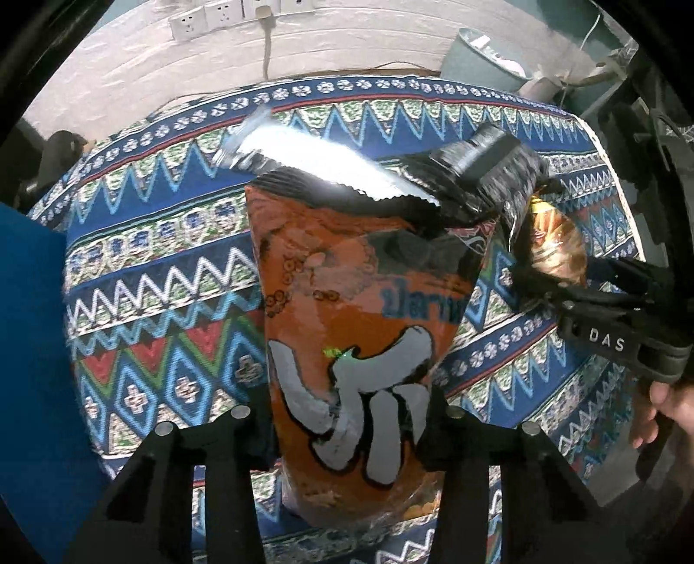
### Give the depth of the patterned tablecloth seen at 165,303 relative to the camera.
Maybe 5 in.

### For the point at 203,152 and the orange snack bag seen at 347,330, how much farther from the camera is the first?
About 2 in further away.

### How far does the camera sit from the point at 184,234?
Around 5 in.

